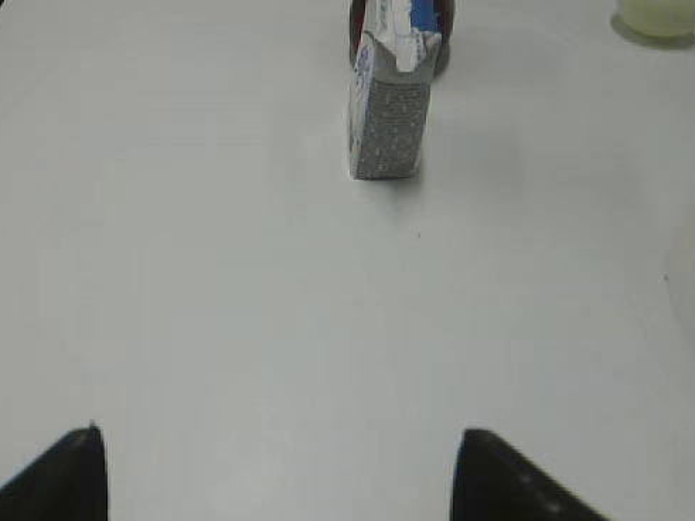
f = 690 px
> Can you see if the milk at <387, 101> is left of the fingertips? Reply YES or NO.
NO
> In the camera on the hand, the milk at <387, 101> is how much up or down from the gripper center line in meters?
up: 0.04
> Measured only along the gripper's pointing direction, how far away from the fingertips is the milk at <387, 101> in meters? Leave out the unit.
0.28
